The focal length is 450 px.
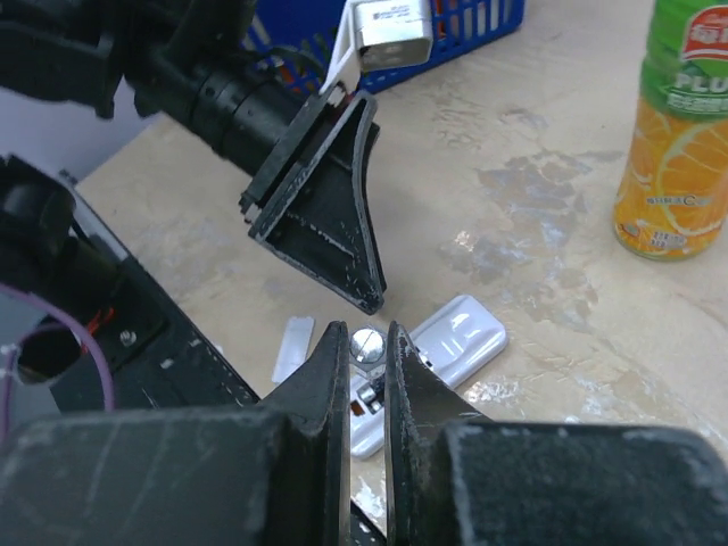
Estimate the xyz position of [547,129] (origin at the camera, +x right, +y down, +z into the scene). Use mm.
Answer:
(158, -136, 401)

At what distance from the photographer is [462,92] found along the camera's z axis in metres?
0.465

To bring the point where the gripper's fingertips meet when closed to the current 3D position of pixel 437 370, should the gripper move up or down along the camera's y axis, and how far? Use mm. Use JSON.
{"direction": "down", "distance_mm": 40}

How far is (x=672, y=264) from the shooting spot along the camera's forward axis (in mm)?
300

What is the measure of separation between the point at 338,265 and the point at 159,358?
8.71 inches

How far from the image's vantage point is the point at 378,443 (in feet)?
0.936

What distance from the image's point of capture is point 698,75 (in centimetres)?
19.6

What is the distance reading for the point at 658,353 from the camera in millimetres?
273

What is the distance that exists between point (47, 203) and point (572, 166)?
1.410ft

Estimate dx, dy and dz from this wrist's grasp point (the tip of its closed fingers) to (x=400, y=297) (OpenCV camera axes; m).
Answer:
(0.023, -0.004, 0.202)

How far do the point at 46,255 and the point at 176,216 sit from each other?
0.525ft

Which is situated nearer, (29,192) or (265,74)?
(265,74)

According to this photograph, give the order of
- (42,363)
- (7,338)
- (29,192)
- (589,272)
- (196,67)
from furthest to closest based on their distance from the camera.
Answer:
(7,338)
(42,363)
(29,192)
(589,272)
(196,67)

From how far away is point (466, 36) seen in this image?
0.487 metres

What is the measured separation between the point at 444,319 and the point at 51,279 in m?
0.331

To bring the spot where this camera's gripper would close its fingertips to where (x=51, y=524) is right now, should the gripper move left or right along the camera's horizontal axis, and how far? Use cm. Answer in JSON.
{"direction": "left", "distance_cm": 2.0}

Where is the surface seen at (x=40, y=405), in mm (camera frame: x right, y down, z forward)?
(-296, 112, 394)

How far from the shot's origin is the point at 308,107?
241mm

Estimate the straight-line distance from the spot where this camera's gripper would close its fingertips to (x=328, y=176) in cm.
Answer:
12.5

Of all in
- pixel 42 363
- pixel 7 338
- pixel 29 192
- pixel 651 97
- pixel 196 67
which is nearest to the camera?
pixel 651 97

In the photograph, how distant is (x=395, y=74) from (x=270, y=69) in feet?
0.866

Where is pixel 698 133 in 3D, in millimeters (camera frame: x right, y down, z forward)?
(162, -73, 219)

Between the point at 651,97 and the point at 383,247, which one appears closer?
the point at 651,97

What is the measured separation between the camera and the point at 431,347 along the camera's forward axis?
0.975 feet

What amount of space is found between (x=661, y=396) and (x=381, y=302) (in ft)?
0.568

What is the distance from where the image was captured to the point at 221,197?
1.611ft

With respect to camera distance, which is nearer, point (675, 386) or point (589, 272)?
point (675, 386)
